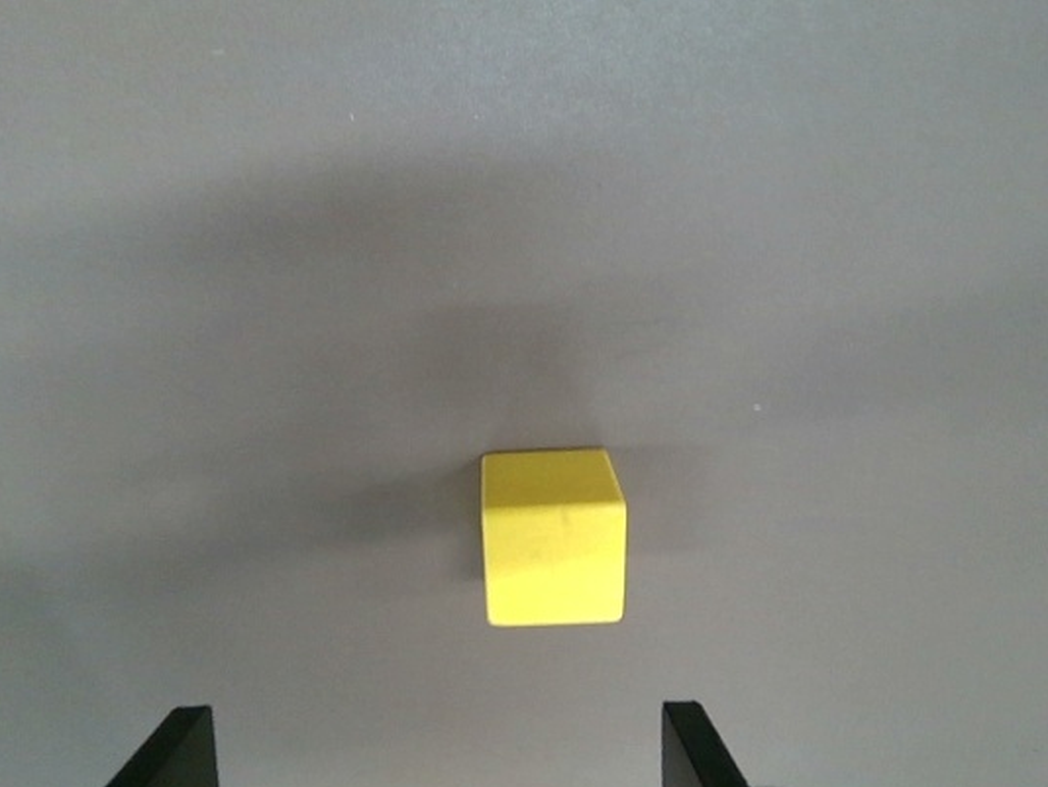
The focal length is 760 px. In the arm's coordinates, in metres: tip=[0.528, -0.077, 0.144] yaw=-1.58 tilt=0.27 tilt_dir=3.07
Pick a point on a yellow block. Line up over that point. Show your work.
Yellow block: at (552, 505)
Going straight down, the gripper lands at: (464, 447)
Offset right in the image ≈ 0.032 m
Offset up in the image ≈ -0.003 m
Image right, in the arm's axes = (cos(yaw), sin(yaw)) = (cos(-1.58), sin(-1.58)) = (-0.009, -1.000)
Image up, in the arm's axes = (-sin(yaw), cos(yaw)) = (1.000, -0.009)
Move = offset right · image right + offset up · image up = 0.032 · (-0.009, -1.000) + (-0.003) · (1.000, -0.009) = (-0.003, -0.032) m
New position = tip + move = (0.528, -0.077) + (-0.003, -0.032) = (0.525, -0.109) m
Length of the move = √((-0.003)² + (-0.032)²) = 0.032 m
Lined up before moving (within 0.02 m)? 0.032 ≥ 0.02, so no
